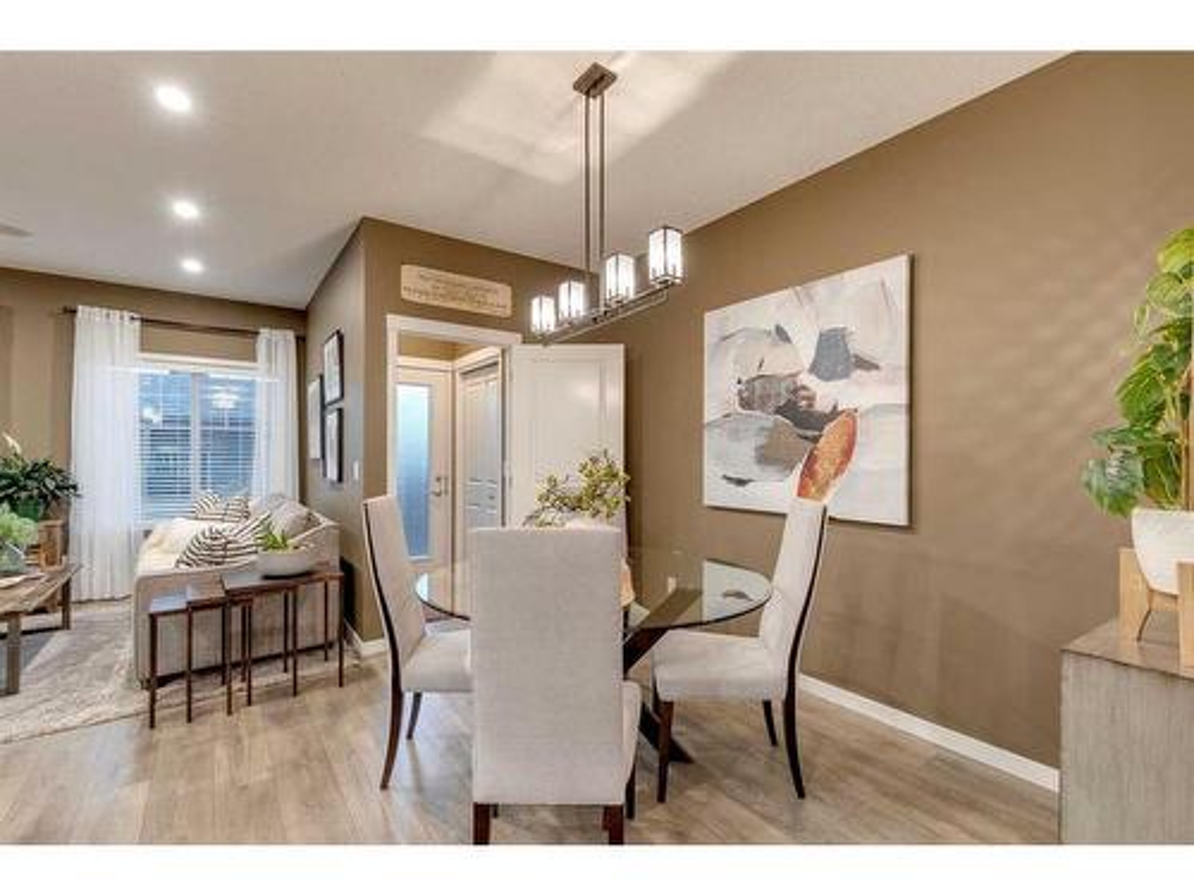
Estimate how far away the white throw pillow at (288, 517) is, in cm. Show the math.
Opposite edges: (269, 518), (311, 518)
True size ~ 27.1 cm
Size in pixels = 311 - 269 = 42 px
Focal length ~ 580 px
Depth = focal length * true size / size in pixels = 580 * 27.1 / 42 = 374.2 cm
